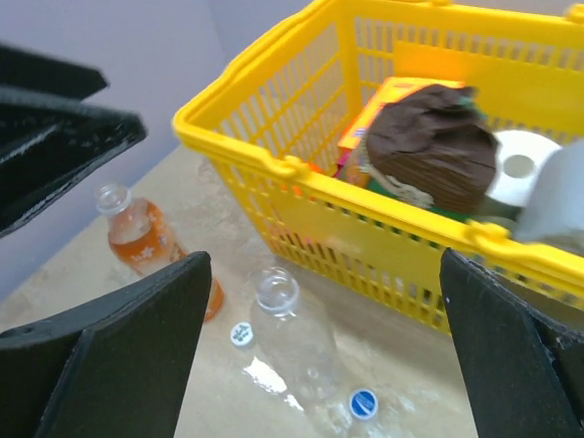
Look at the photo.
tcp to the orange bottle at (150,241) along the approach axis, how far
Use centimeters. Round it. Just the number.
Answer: 13
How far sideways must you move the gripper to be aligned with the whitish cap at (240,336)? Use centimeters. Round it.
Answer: left: 10
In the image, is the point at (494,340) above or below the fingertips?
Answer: below
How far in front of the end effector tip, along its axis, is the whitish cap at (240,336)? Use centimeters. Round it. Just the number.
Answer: 10
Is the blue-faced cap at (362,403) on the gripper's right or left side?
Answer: right
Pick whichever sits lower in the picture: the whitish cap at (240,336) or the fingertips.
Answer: the whitish cap at (240,336)
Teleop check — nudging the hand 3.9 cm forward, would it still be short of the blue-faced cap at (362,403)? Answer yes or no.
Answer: no
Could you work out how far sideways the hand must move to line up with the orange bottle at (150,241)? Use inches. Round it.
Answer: left: 7
